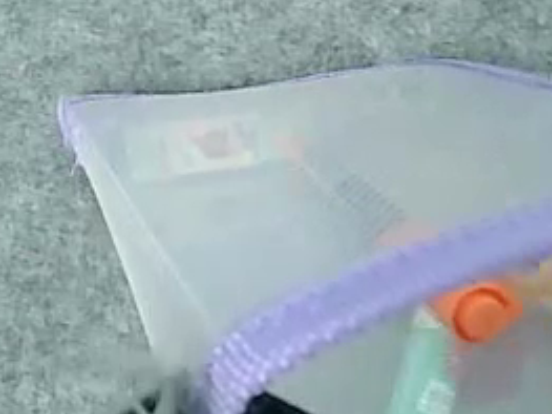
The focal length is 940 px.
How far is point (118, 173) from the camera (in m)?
0.293
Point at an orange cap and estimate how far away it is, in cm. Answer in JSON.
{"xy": [477, 309], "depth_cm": 28.8}
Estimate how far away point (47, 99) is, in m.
0.318
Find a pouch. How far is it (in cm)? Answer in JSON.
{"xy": [320, 167], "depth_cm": 29.5}
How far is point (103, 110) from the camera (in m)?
0.314
